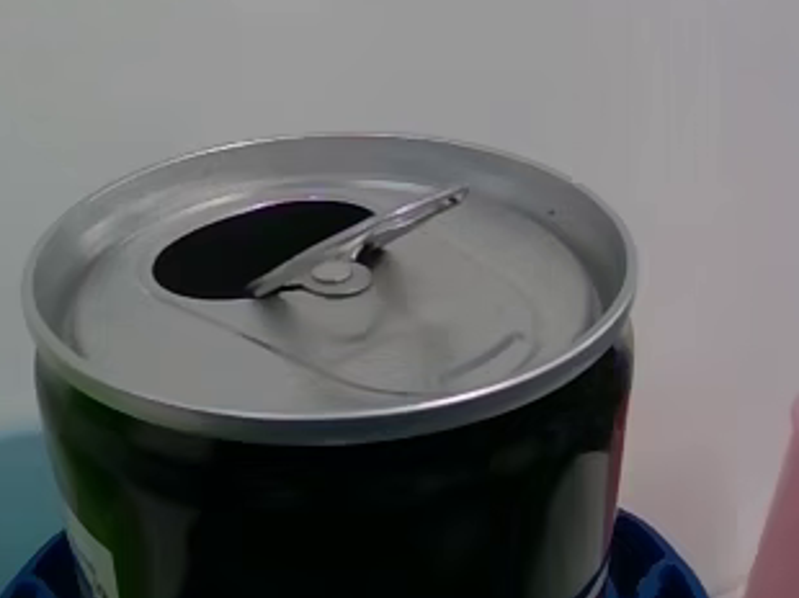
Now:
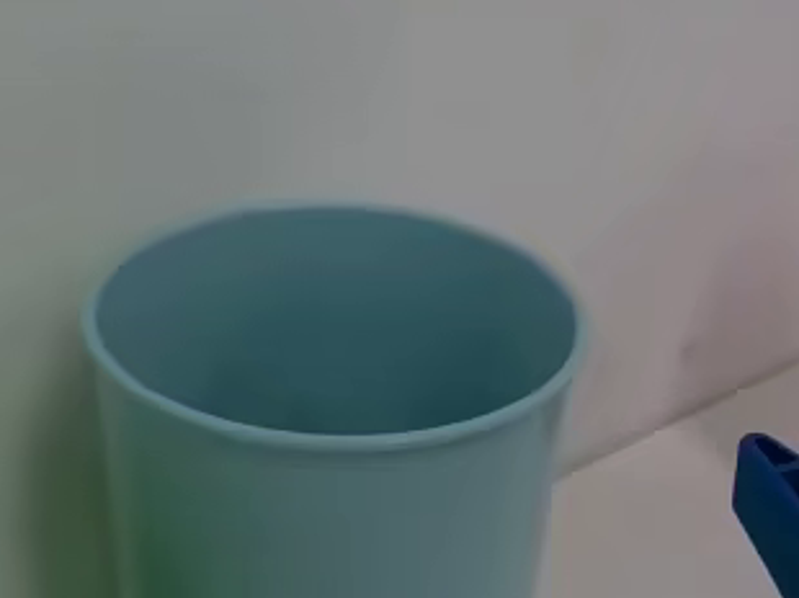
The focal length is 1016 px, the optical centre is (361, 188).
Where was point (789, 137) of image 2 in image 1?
[699, 372]
